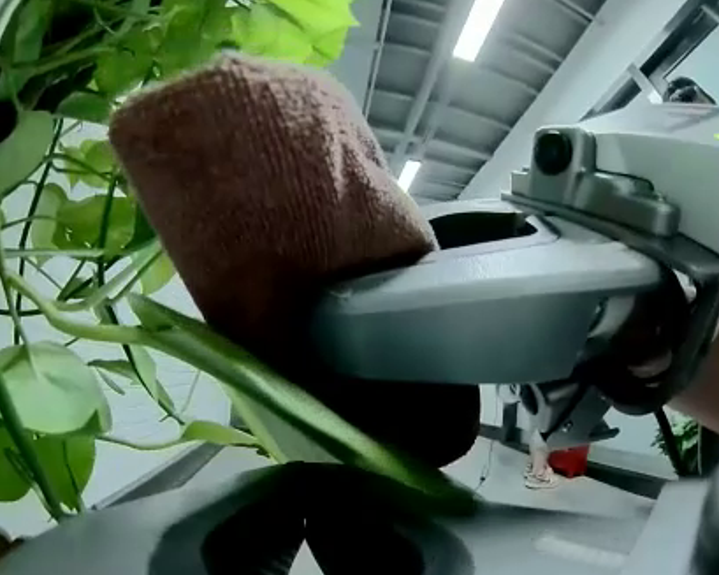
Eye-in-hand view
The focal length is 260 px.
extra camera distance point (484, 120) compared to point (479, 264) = 2919 mm
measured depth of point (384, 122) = 3092 mm
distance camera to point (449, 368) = 77 mm
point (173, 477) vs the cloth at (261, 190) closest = the cloth at (261, 190)
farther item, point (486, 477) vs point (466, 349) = point (486, 477)
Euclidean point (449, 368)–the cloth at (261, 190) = 69 mm
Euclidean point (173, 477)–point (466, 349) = 1293 mm
